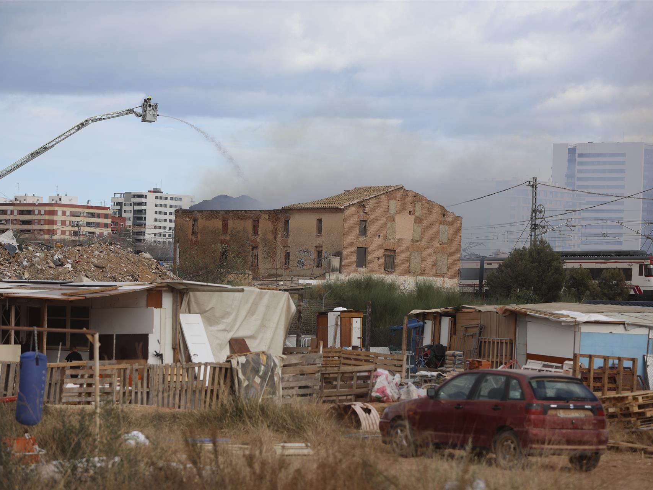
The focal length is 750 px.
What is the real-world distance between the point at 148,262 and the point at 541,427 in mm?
29154

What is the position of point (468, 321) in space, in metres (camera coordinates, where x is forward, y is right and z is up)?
(28.69, 5.43, -2.92)

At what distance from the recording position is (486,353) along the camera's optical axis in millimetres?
26730

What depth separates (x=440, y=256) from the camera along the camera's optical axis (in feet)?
215

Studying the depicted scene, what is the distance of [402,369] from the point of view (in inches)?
775

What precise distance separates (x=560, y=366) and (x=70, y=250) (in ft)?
71.4

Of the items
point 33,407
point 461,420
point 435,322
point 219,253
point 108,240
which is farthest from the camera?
point 219,253

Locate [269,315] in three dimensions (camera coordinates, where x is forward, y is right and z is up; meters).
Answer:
(22.66, -1.72, -2.13)

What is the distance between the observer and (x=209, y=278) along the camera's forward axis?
4415 cm

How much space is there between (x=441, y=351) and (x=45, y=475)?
20379 millimetres

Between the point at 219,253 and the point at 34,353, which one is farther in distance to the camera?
the point at 219,253

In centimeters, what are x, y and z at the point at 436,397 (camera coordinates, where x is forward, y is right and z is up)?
(1141, 168, -233)

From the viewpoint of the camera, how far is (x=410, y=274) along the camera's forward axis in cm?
6280

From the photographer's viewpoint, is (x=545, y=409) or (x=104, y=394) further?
(x=104, y=394)

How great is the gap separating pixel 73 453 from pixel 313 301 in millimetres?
36647

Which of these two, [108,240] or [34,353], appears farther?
[108,240]

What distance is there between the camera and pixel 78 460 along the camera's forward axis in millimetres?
7976

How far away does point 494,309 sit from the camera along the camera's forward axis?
2670 centimetres

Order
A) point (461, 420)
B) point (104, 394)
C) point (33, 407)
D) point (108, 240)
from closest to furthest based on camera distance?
point (33, 407), point (461, 420), point (104, 394), point (108, 240)

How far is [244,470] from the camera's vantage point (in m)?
7.51

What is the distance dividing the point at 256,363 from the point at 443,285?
43843 millimetres

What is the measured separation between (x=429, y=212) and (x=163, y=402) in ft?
169

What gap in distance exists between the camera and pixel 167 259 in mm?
68475
